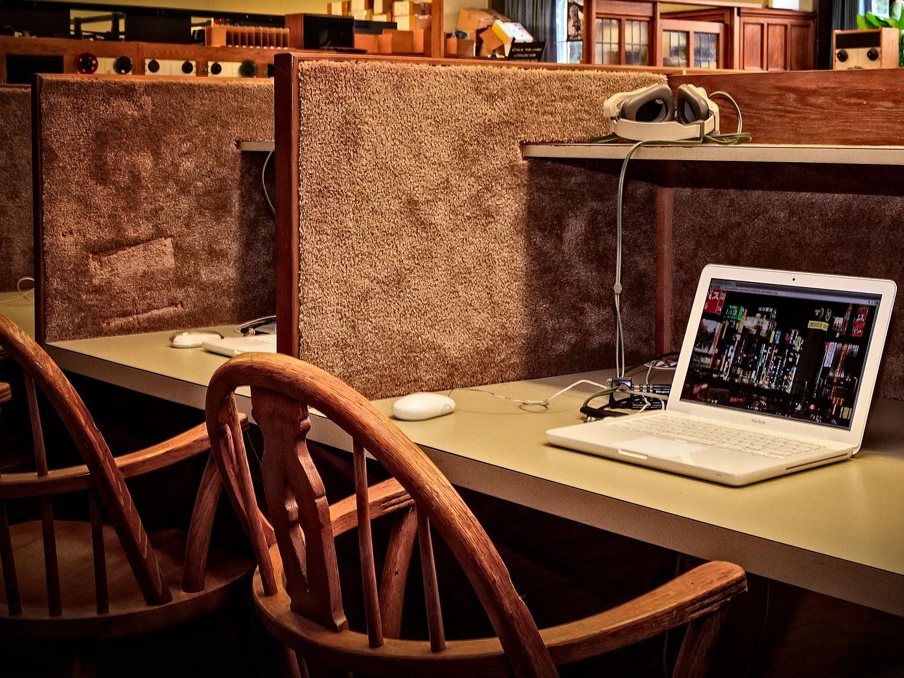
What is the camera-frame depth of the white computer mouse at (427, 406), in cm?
141.6
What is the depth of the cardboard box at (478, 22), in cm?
942.2
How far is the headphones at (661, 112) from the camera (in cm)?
157.4
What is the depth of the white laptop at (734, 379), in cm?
134.7
